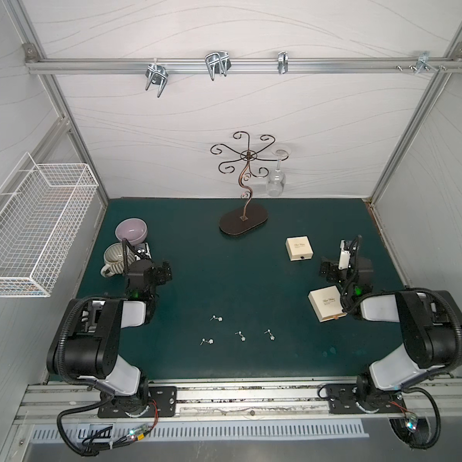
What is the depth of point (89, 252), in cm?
104.3
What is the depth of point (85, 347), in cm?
45.4
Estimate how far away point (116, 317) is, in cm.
49.0
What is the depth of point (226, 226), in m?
1.140
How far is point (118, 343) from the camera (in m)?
0.506
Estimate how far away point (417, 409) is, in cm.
76.1
